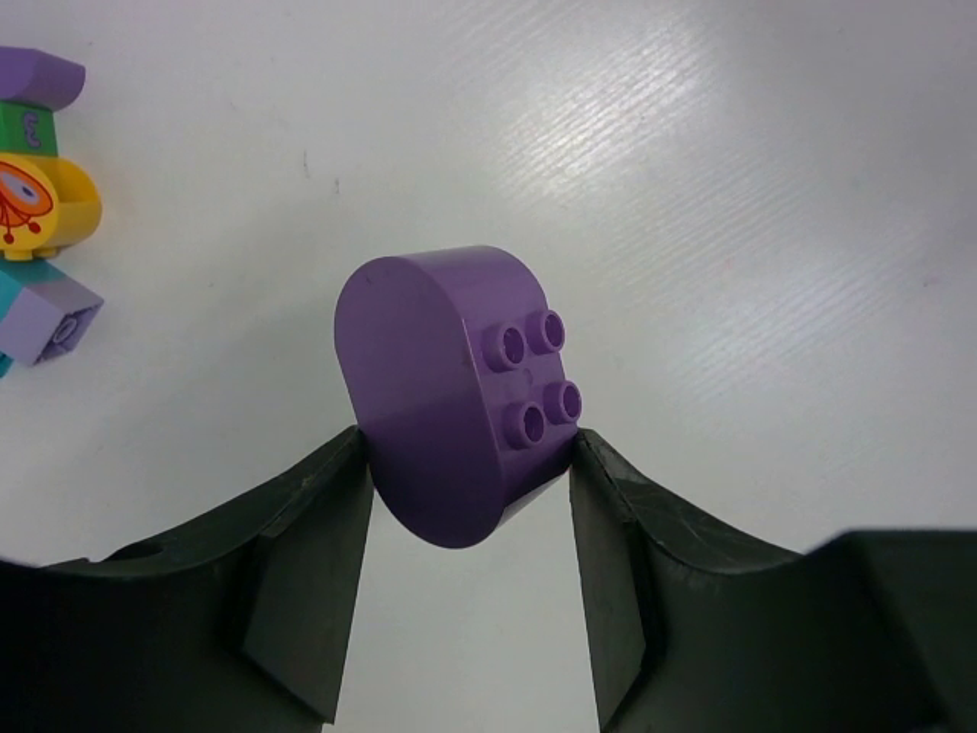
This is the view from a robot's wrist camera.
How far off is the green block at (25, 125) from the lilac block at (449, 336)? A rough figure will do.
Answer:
Around 24 cm.
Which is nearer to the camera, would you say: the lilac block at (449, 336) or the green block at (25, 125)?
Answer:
The lilac block.
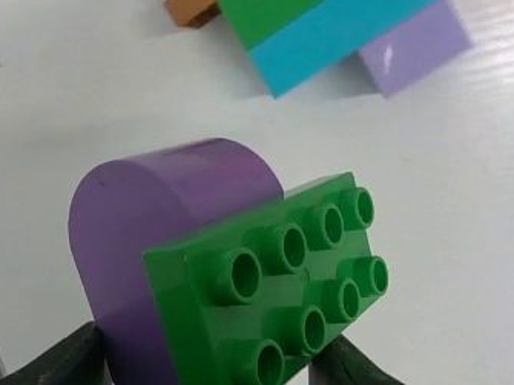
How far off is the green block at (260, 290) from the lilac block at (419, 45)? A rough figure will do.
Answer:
Around 13 cm.
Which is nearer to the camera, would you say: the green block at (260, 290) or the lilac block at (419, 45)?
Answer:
The green block.
